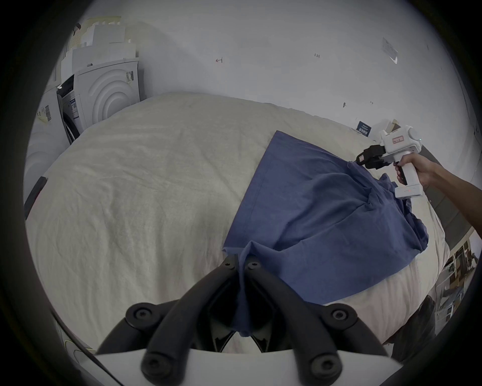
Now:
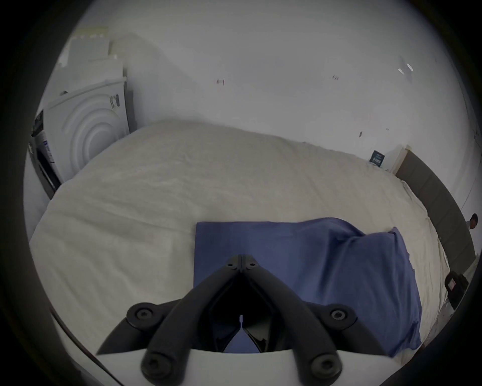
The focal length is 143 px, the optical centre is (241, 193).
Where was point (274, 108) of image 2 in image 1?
[264, 80]
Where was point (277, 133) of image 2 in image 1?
[267, 101]
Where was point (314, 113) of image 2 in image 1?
[298, 84]
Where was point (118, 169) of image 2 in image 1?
[140, 112]
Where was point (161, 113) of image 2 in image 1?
[168, 86]
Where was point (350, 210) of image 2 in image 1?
[319, 139]
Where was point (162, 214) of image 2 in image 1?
[176, 123]
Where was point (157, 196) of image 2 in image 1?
[173, 118]
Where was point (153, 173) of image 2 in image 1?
[169, 111]
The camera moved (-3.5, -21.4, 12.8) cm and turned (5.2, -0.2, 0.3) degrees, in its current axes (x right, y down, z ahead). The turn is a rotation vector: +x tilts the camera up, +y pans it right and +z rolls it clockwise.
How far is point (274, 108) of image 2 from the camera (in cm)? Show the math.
In image 1: (264, 80)
Lens distortion: too large to triangulate
Depth ≈ 71.2 cm
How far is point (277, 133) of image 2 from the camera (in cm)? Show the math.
In image 1: (267, 101)
Lens distortion: too large to triangulate
Depth ≈ 80.5 cm
